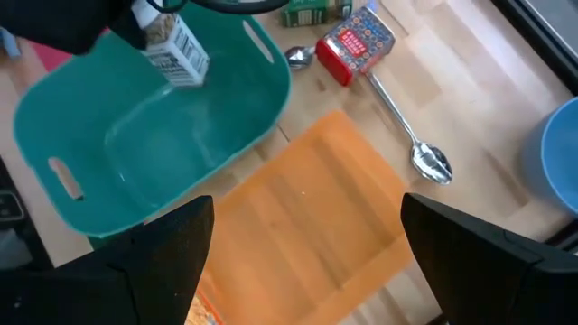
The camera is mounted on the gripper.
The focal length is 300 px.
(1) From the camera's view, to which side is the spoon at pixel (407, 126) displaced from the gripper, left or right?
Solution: Right.
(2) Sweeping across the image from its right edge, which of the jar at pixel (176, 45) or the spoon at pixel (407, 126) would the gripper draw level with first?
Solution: The spoon.
